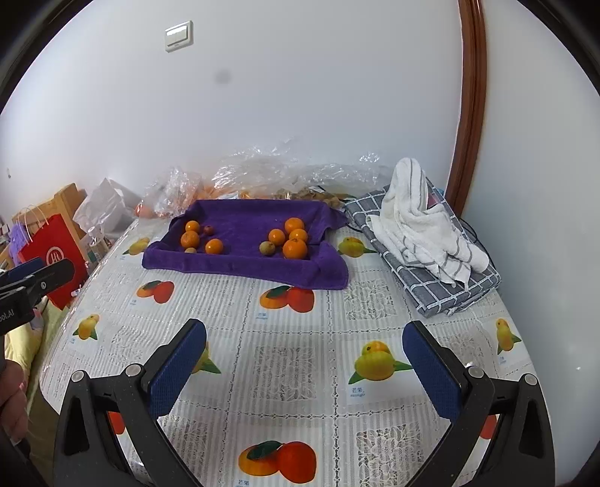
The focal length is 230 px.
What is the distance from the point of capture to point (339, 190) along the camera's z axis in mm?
536

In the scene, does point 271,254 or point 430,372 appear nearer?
point 430,372

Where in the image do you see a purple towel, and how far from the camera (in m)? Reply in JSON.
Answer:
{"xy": [248, 219], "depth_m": 0.515}

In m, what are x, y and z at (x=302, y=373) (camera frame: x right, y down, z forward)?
(-0.004, 0.143, 0.254)

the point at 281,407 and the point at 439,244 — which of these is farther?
the point at 439,244

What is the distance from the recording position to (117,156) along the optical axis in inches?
21.76

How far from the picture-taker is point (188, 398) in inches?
8.52

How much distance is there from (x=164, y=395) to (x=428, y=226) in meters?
0.403

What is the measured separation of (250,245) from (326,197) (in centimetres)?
22.6

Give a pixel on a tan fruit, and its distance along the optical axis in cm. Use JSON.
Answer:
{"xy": [267, 247], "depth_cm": 40.8}

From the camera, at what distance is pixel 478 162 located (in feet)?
1.534

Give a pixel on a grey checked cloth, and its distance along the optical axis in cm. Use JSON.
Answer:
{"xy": [427, 291], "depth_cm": 31.5}

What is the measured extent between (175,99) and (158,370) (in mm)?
694

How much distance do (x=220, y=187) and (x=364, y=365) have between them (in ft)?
1.639

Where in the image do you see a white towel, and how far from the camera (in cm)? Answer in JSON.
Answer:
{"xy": [424, 225], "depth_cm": 35.4}

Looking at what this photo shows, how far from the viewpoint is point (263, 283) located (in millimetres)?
372

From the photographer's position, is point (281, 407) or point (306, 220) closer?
point (281, 407)

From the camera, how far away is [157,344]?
26.9cm

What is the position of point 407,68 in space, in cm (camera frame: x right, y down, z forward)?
(26.0, -47.5, 40.0)

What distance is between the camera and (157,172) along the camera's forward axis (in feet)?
1.981

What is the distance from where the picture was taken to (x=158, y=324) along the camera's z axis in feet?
0.978
